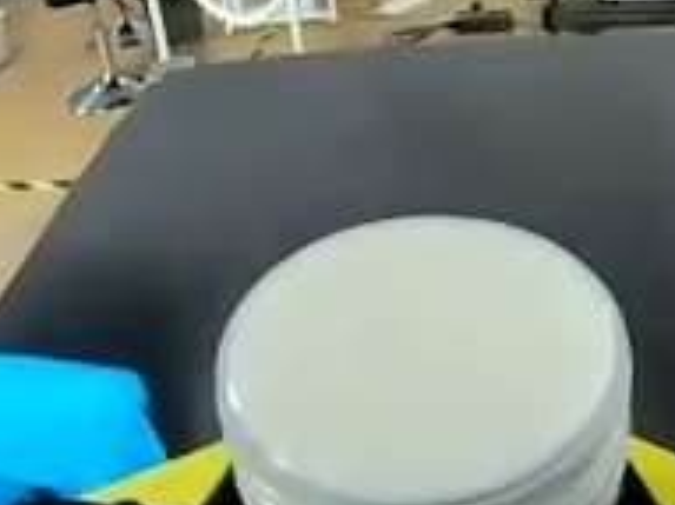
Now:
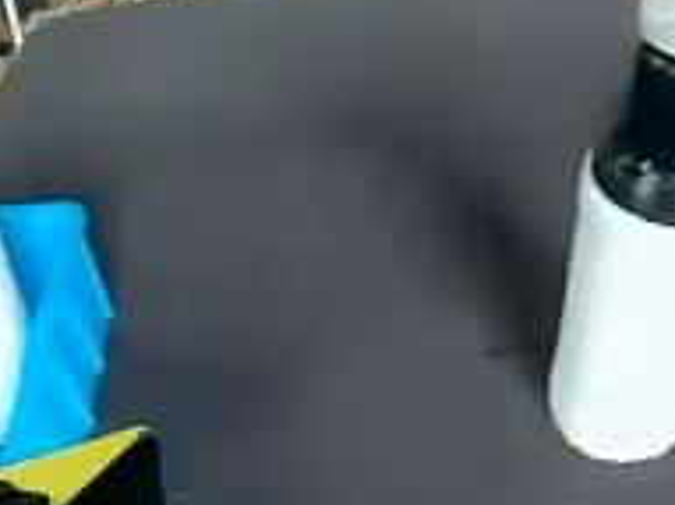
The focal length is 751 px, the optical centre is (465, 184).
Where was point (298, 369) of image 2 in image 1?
out of view
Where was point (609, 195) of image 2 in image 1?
out of view
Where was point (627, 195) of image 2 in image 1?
out of view
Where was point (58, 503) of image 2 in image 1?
on the gripper
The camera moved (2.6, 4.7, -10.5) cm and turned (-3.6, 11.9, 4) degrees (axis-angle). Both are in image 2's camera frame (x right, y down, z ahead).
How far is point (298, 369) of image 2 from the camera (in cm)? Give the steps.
In image 1: out of view, so can't triangulate
Depth ≈ 33.5 cm
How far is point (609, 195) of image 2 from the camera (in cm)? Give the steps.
In image 1: out of view, so can't triangulate
Depth ≈ 23.4 cm
